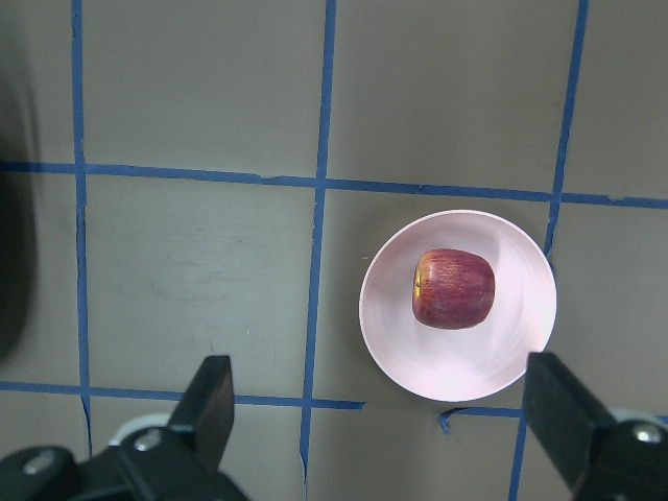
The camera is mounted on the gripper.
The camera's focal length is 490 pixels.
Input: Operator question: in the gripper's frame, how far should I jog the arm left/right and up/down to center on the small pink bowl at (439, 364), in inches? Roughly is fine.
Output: Right by 3 inches; down by 6 inches
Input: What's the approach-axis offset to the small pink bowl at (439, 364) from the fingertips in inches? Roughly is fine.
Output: 13 inches
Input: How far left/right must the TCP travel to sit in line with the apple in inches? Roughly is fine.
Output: Right by 3 inches
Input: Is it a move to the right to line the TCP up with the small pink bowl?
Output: Yes
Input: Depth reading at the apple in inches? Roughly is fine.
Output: 17 inches
